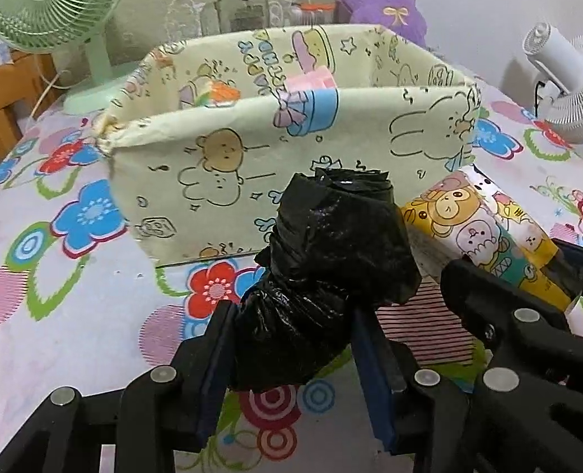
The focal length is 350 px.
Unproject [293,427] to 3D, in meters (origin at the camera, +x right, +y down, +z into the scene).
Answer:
(0.001, 0.086, 0.137)

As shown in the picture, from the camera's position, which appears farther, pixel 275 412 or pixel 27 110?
pixel 27 110

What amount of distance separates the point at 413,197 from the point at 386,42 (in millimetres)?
141

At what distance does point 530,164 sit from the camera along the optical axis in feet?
0.868

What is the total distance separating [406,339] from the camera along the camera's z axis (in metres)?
0.163

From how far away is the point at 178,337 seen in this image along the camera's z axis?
172 mm

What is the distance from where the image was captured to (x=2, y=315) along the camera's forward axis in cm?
17.8

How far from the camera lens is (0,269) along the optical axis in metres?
0.210

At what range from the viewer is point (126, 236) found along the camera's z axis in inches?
8.98

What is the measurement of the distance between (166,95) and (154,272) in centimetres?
13.6

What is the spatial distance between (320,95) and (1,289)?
0.868 feet

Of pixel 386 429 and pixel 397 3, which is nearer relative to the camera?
pixel 386 429

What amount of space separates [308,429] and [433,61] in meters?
0.214

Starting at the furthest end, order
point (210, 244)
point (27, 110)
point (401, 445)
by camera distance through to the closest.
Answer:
point (27, 110), point (210, 244), point (401, 445)

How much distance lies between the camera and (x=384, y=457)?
4.85 inches

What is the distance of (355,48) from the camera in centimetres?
25.7

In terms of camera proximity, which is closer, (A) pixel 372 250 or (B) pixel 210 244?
(A) pixel 372 250

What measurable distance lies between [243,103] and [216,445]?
0.150 meters

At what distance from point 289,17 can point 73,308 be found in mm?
589

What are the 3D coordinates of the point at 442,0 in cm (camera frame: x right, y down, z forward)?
(31.5, -48.6, 53.9)

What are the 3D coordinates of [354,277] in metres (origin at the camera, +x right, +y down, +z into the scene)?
(0.020, 0.013, 0.105)

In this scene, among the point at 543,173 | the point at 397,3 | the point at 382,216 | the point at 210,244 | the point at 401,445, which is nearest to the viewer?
the point at 401,445

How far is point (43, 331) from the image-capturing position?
0.172 m
